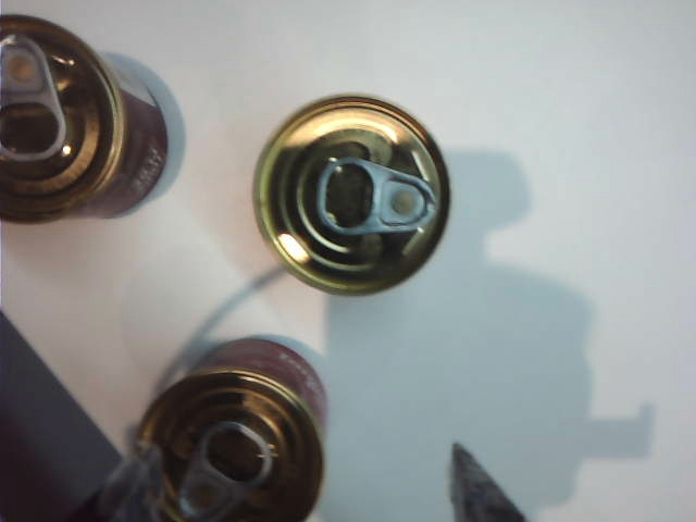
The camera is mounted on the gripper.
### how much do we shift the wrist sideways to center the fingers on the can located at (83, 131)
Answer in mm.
Left: 65 millimeters.

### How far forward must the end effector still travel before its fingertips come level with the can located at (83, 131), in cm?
7 centimeters.

